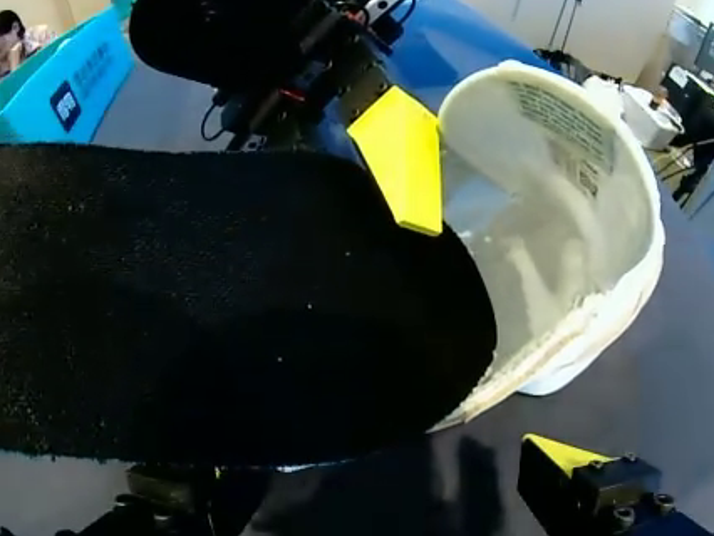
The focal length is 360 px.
From where the camera is, is the spot at x=654, y=154 the more distant one compared to the spot at x=374, y=163? Reply YES or NO.
YES

In this picture, how far from the camera is the spot at x=210, y=89 (centimeters)? Roughly is fine. Number only.
37

I'd like the distance from the camera to the spot at x=535, y=22. Report lengths in centimeters. Roughly is fine. Number only.
157

Could you estimate how far the spot at x=299, y=106 is from the camera (centimeters)? Roughly is fine. Number only.
13

Which of these two is further from the camera: the spot at x=652, y=531, the spot at x=639, y=91?
spot at x=639, y=91

Say how far the spot at x=639, y=91 is from the spot at x=652, y=531. Report lengths in centimeters. Roughly is fine. Number only.
257

